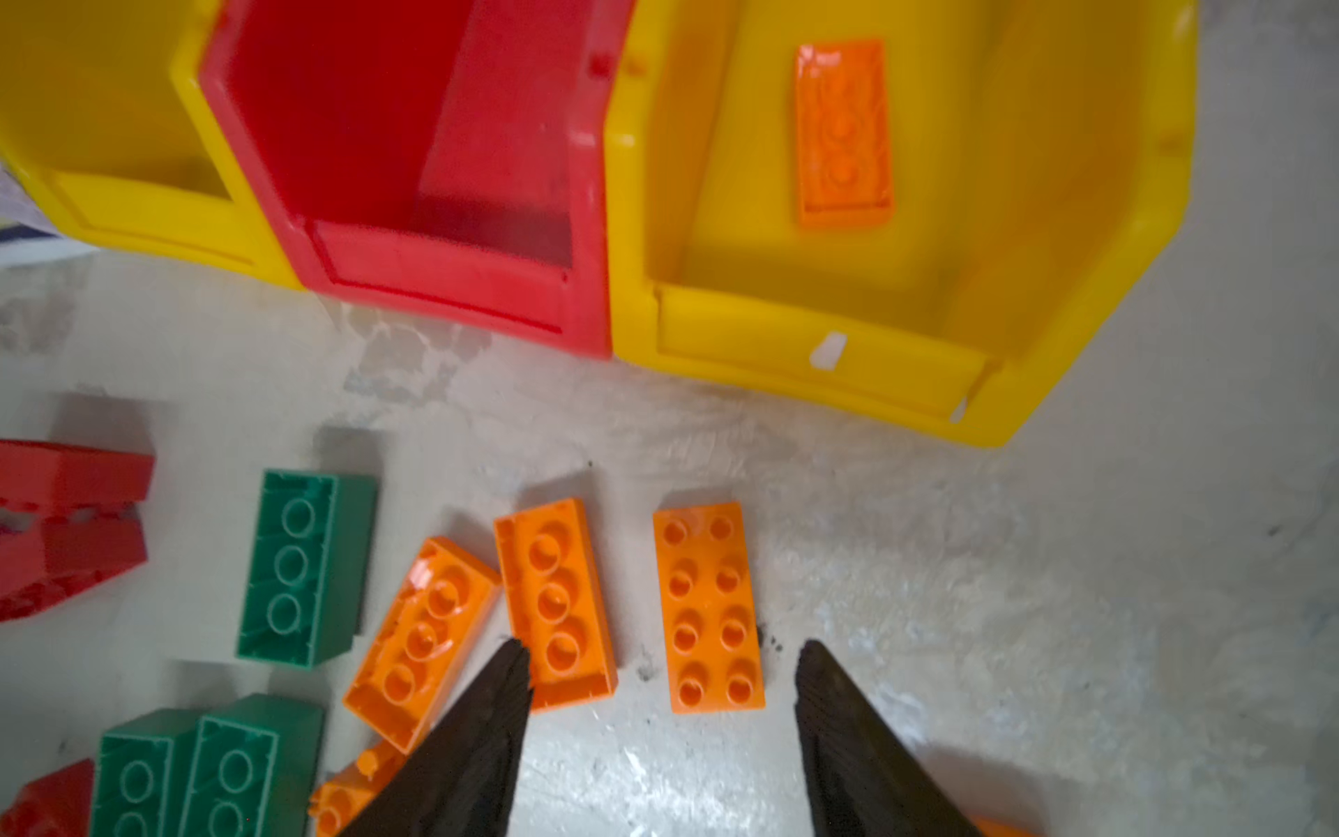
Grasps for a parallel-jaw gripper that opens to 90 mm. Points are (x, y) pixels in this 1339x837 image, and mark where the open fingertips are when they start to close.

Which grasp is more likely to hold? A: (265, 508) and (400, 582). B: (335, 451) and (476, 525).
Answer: A

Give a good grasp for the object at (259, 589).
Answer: [[302, 674], [330, 443]]

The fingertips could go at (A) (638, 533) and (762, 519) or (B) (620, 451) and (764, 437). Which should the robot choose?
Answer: A

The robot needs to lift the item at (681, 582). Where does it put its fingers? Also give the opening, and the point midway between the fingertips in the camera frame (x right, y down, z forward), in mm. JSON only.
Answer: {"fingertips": [[634, 608], [785, 595]], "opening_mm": 54, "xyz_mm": [16, 63, 168]}

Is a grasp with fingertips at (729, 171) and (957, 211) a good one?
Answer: No

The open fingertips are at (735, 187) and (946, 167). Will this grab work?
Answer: No

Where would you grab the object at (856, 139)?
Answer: [[762, 157], [912, 139]]

